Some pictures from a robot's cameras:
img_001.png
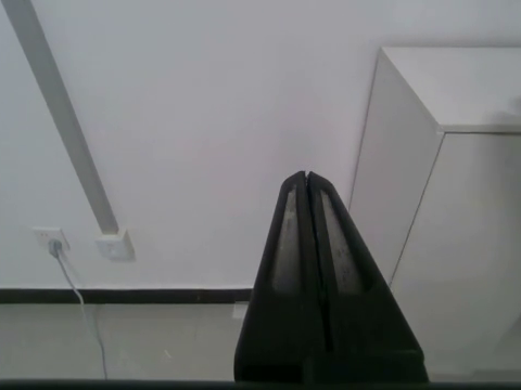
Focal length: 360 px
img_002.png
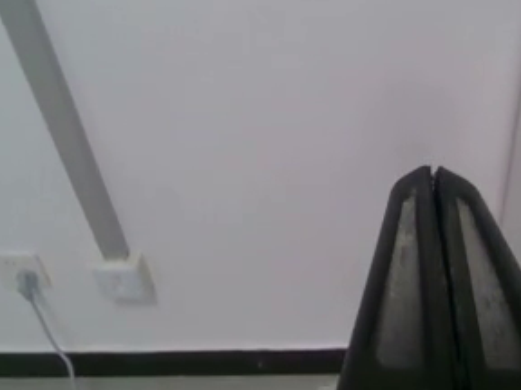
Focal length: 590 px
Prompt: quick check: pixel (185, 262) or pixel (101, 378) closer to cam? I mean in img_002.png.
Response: Pixel (185, 262).

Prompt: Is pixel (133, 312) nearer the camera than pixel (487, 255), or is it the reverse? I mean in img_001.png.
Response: Pixel (487, 255).

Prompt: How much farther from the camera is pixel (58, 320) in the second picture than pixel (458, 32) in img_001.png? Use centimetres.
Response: 46.5 cm.

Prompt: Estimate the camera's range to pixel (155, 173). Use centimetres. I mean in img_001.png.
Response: 83.1 cm.

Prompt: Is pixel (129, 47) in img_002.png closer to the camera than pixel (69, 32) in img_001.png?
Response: No.

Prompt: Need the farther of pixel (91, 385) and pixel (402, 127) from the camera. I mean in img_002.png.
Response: Pixel (91, 385).

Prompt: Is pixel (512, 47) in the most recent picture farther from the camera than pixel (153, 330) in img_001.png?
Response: No.

